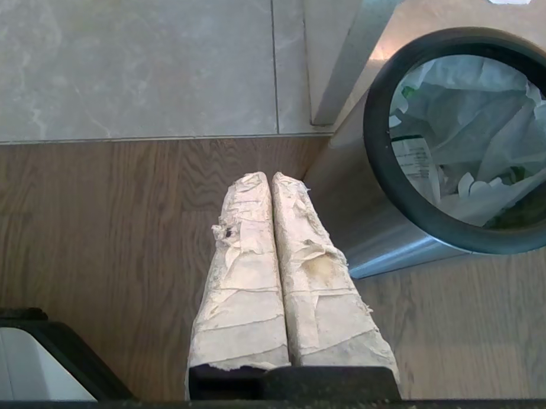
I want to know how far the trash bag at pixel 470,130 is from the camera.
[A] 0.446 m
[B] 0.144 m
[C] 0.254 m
[A]
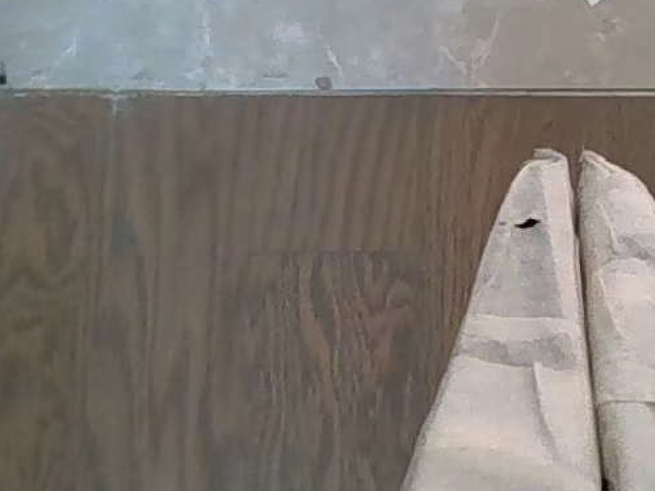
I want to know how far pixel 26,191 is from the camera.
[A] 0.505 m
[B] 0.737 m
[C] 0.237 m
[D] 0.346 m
[B]
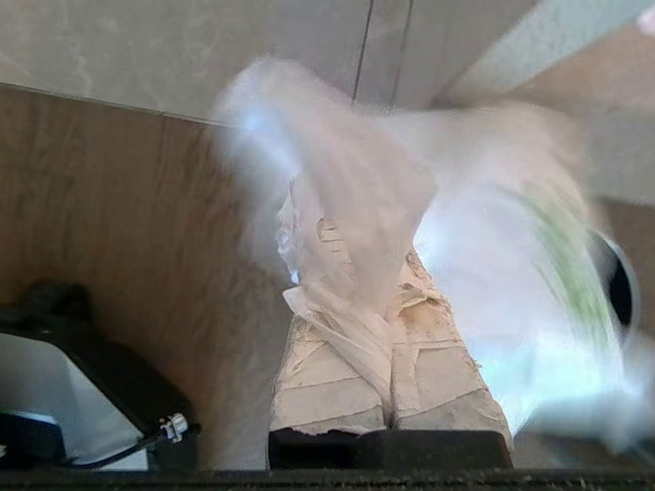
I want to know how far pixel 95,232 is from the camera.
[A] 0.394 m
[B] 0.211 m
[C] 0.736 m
[C]
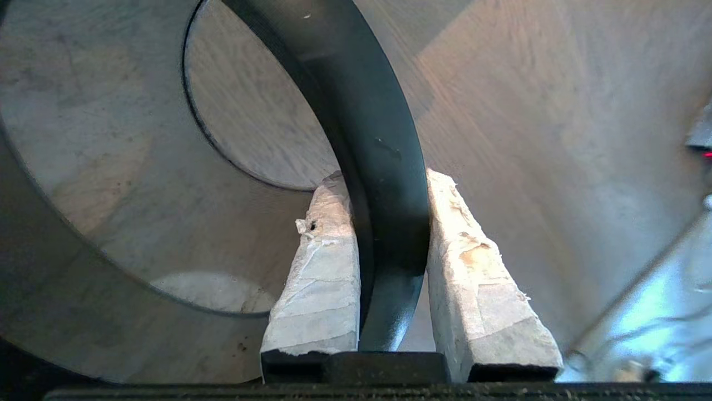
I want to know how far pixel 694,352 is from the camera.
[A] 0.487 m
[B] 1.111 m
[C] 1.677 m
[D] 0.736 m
[B]
